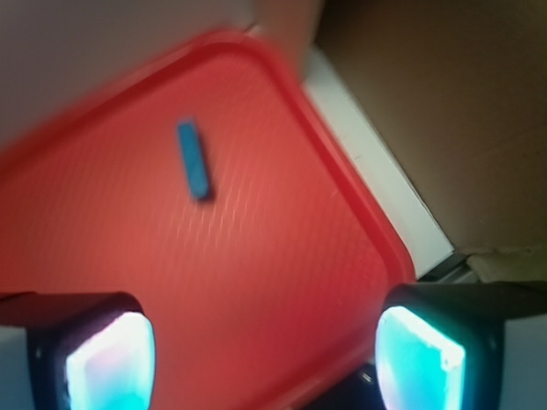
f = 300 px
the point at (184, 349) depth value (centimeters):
24.3
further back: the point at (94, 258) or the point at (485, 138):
point at (94, 258)
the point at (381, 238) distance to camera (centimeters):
25.6
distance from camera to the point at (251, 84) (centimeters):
28.0
